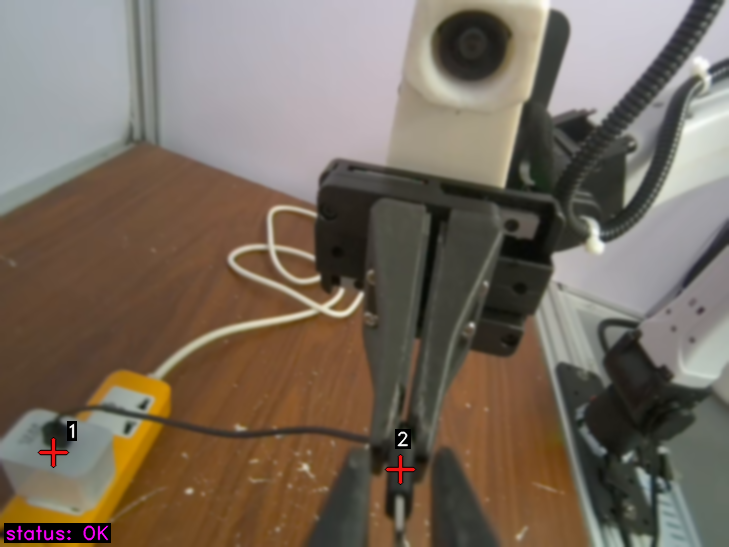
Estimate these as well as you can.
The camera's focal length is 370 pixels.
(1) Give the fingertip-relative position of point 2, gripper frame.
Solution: 0.1 cm right, 0.2 cm down, 0.2 cm back.
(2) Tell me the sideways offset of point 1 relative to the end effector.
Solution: 20.0 cm left.
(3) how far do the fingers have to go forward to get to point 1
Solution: 8.0 cm.
